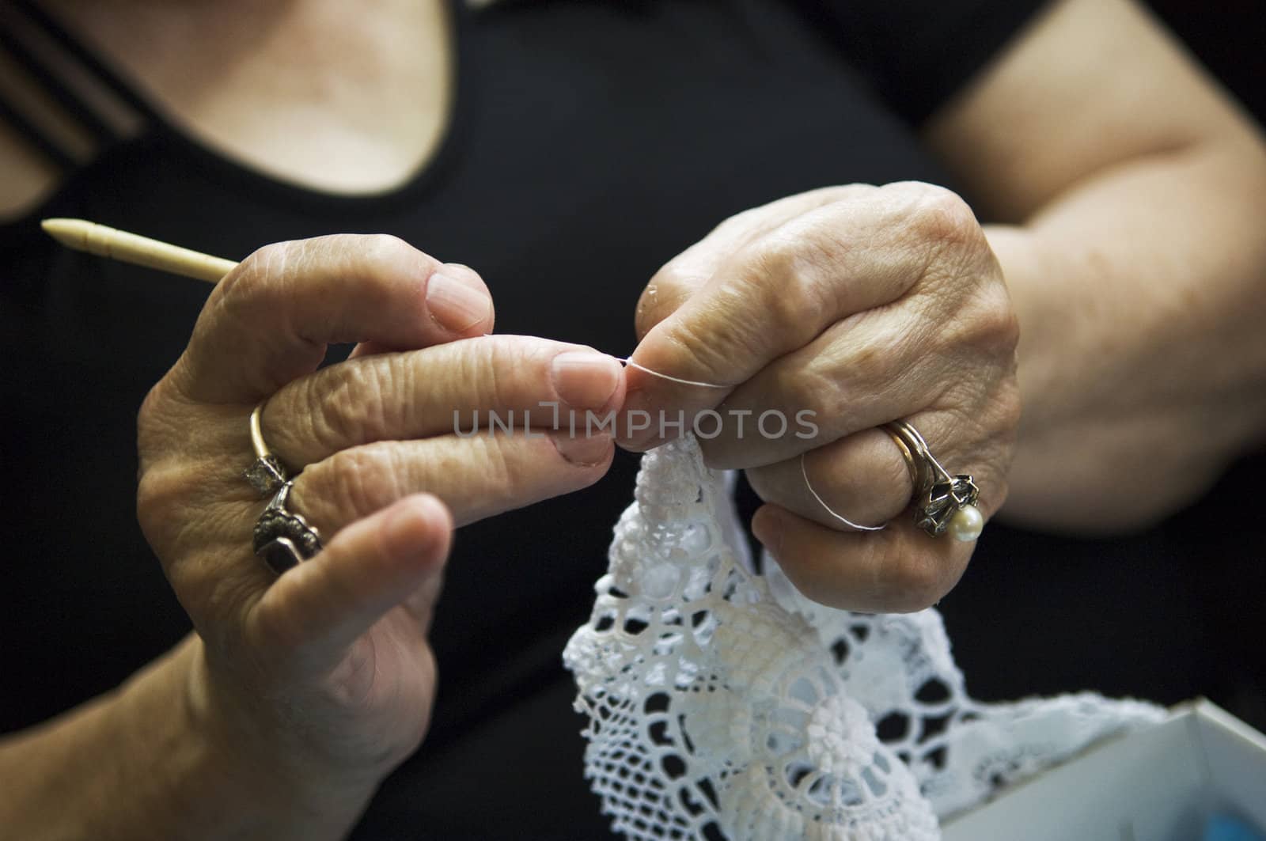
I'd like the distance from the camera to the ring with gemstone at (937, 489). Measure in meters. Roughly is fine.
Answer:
0.24
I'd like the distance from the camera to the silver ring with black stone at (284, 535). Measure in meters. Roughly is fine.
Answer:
0.22
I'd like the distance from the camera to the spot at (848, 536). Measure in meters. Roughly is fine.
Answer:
0.24
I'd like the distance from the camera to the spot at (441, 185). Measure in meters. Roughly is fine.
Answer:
0.32
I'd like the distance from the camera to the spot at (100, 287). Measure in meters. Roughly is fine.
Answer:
0.29
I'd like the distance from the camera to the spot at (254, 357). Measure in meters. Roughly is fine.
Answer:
0.22
